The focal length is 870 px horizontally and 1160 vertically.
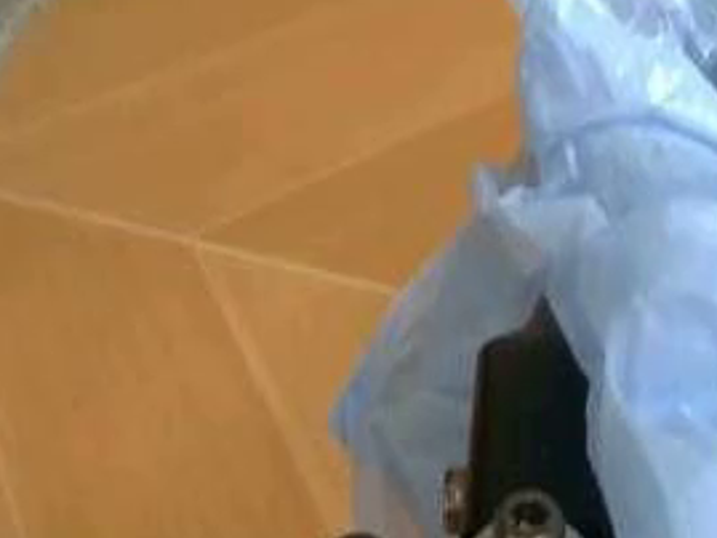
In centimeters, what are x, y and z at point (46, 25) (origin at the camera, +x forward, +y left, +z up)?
(71.9, 23.0, 13.8)

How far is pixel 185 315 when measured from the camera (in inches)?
21.88

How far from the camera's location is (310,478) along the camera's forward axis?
48.8cm

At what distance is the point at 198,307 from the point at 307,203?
0.094 m

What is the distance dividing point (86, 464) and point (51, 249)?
0.434ft

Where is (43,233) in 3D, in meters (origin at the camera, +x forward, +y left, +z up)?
(0.595, 0.193, 0.016)

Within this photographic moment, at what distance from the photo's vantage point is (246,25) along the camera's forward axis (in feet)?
2.354

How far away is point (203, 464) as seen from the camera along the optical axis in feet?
1.624

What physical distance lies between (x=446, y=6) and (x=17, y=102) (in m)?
0.326

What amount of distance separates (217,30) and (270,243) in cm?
18.7

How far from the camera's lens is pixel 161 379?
1.736 ft

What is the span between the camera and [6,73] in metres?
0.685

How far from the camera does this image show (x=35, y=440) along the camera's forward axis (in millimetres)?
509

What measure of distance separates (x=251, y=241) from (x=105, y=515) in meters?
0.166

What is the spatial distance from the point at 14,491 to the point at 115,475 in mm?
49

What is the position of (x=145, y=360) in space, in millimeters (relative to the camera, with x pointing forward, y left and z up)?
(538, 121, -41)

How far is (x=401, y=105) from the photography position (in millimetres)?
663

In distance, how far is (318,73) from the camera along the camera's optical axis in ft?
2.248
